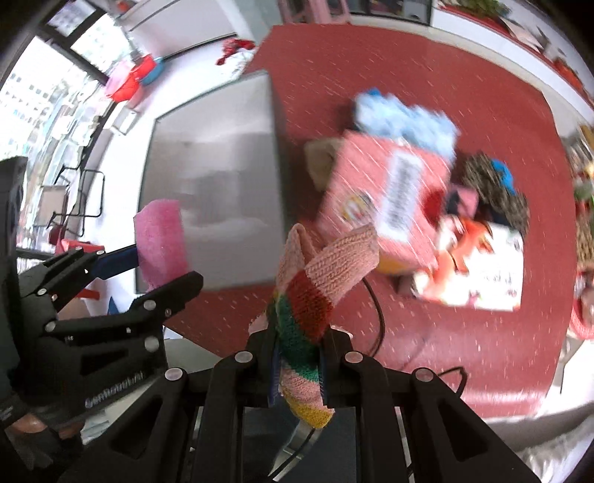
range to the white printed box seen at 483,268: 179 millimeters
the striped knitted cloth seen at 316,294 distance from the pink carton seen at 386,201: 78 millimeters
closer to camera (the pink carton seen at 386,201 vs the striped knitted cloth seen at 316,294): the striped knitted cloth
